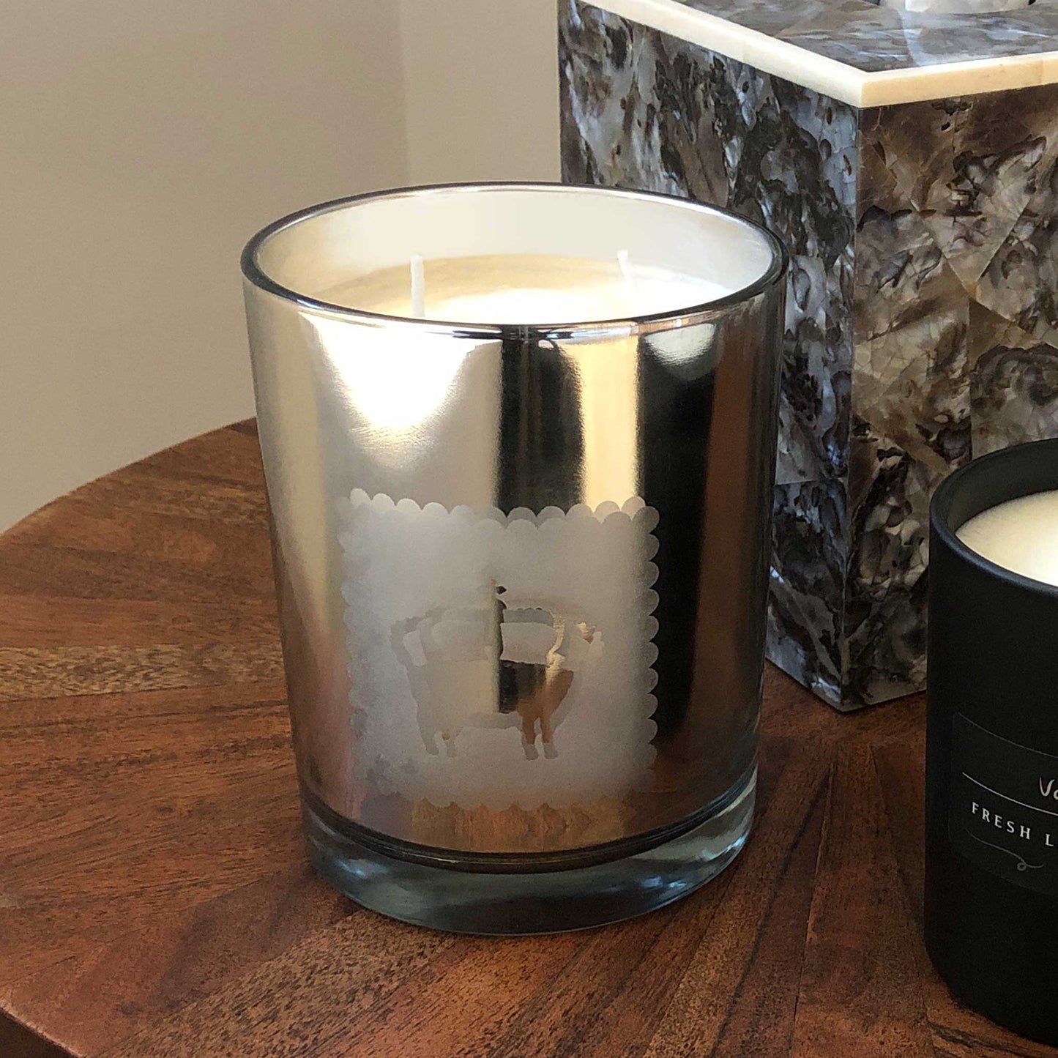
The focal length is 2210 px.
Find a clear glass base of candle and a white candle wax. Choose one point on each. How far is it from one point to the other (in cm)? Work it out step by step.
Clear glass base of candle: pixel (525, 879), depth ≈ 43.3 cm
White candle wax: pixel (523, 289), depth ≈ 46.7 cm
Gap in the image plane ≈ 11.9 cm
Depth gap = 46.7 - 43.3 = 3.4 cm
Straight-line distance = sqrt(gap in the image plane^2 + depth gap^2) = sqrt(11.9^2 + 3.4^2) = 12.4 cm
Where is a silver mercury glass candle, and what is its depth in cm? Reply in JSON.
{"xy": [518, 539], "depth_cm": 40.4}
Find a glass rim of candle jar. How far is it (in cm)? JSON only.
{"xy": [520, 329], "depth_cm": 39.1}
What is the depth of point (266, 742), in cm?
50.8
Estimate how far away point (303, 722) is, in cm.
44.8
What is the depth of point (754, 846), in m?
0.468
